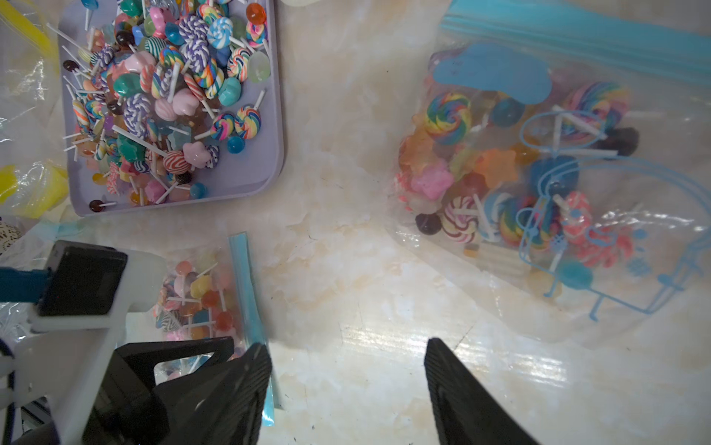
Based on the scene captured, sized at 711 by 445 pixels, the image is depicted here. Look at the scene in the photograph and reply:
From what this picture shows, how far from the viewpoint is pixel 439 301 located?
168 millimetres

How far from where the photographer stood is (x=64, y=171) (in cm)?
36.6

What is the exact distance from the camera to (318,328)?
8.25 inches

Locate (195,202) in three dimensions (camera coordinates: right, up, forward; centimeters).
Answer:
(-15.2, 1.2, 24.9)

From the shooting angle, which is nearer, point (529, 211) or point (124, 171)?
point (529, 211)

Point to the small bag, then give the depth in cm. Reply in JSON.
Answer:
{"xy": [200, 292], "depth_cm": 27.0}

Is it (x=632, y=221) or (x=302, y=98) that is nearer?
(x=632, y=221)

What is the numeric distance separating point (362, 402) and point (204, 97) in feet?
0.919

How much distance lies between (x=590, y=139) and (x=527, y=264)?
69mm

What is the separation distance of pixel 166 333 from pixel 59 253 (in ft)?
0.731

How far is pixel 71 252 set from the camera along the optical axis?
4.86 inches

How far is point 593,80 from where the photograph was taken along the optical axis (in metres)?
0.133

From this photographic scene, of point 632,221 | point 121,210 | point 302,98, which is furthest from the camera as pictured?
point 121,210

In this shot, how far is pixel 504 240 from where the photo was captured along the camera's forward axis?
0.145 m

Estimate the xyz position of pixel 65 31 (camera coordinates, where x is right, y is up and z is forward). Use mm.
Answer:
(-412, 250, 362)

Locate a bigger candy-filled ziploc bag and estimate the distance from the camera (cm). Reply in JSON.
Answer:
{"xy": [538, 174], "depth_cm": 13.5}

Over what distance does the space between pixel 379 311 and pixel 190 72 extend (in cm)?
25.1

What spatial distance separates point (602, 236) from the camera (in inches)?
5.14

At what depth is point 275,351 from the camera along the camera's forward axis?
9.05 inches
